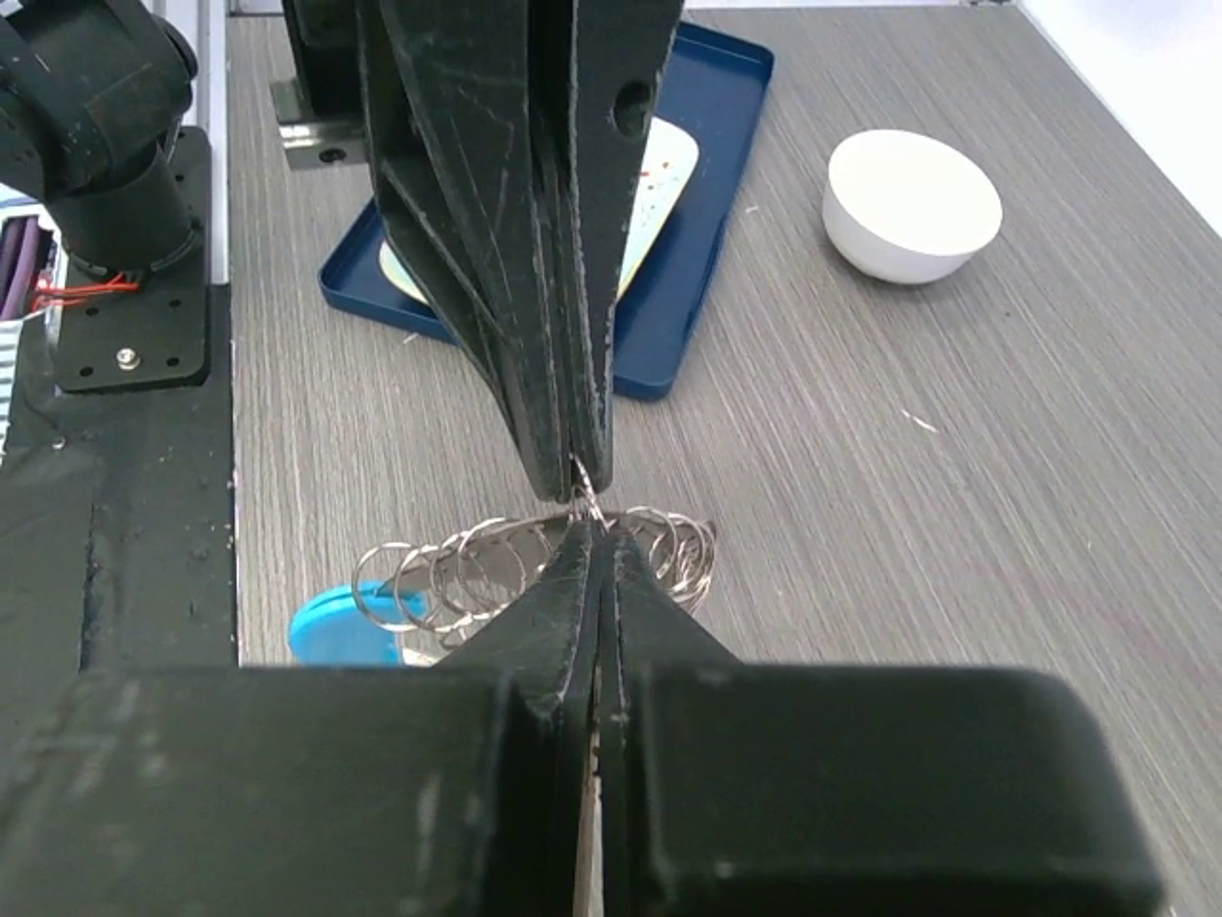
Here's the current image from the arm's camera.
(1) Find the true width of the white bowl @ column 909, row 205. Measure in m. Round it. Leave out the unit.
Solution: 0.11
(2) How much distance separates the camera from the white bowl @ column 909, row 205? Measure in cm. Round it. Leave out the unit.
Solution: 49
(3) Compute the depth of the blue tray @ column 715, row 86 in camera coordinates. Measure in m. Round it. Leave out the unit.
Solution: 0.57
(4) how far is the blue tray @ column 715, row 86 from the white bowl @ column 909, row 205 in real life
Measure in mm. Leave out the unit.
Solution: 184
